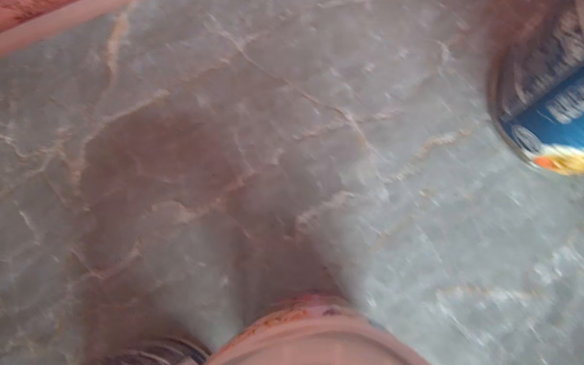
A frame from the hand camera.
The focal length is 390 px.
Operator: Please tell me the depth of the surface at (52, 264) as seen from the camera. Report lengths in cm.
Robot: 23.6 cm
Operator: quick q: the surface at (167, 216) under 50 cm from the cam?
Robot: yes
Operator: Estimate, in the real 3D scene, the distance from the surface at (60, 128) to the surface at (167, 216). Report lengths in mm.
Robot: 87 mm
